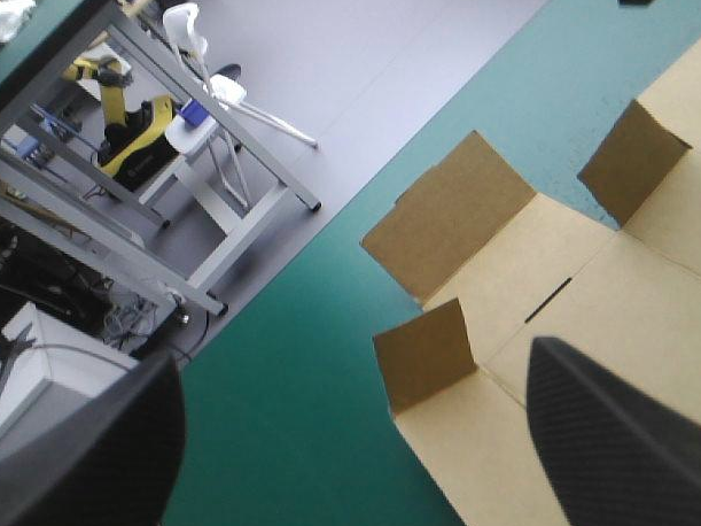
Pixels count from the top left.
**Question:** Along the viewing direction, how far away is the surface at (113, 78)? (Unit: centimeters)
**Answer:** about 351.4 centimeters

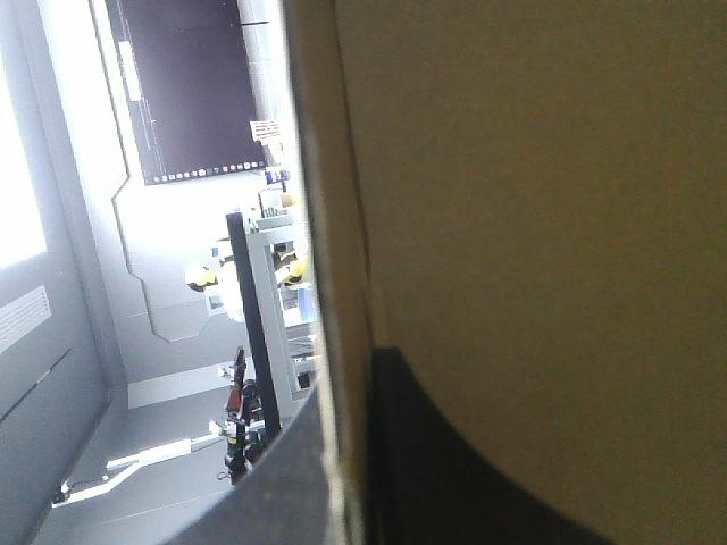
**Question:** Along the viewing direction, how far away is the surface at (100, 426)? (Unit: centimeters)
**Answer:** about 498.2 centimeters

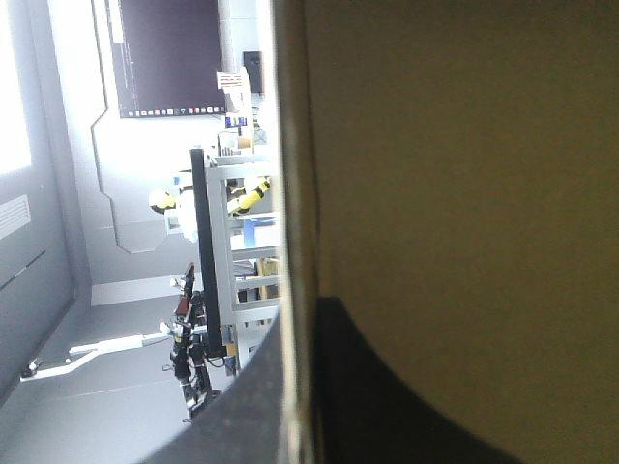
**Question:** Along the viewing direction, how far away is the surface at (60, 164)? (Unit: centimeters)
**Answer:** about 492.5 centimeters

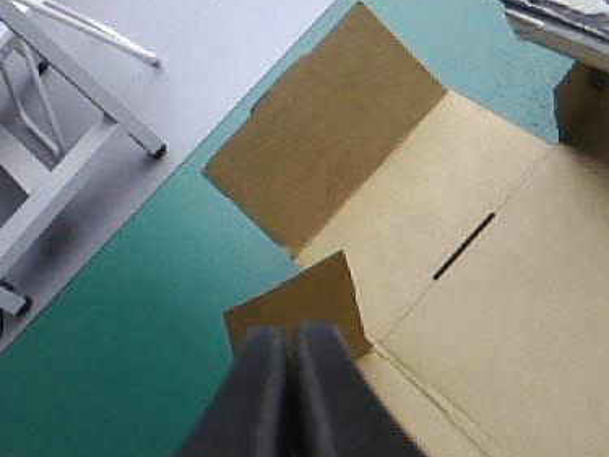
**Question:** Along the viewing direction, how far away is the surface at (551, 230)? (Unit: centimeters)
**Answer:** about 54.5 centimeters

